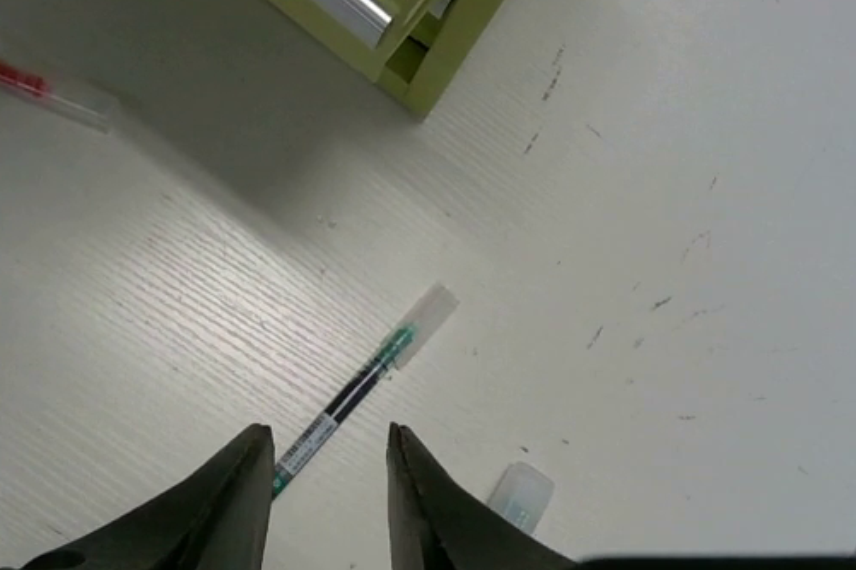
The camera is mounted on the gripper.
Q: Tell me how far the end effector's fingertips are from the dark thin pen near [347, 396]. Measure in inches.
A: roughly 6.0in
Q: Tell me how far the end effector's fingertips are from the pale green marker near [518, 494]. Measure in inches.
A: roughly 7.4in
